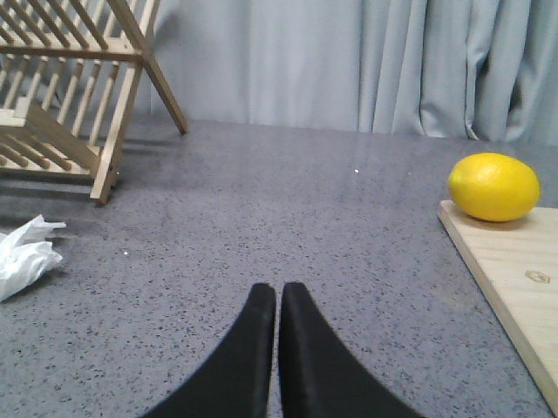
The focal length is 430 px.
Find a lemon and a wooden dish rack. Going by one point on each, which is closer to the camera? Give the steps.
Lemon: pixel (493, 186), depth ~ 38.4 cm
Wooden dish rack: pixel (55, 41), depth ~ 51.4 cm
Depths: 38.4 < 51.4
Answer: lemon
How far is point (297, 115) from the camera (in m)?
0.767
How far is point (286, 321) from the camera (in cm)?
9.9
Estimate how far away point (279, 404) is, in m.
0.227
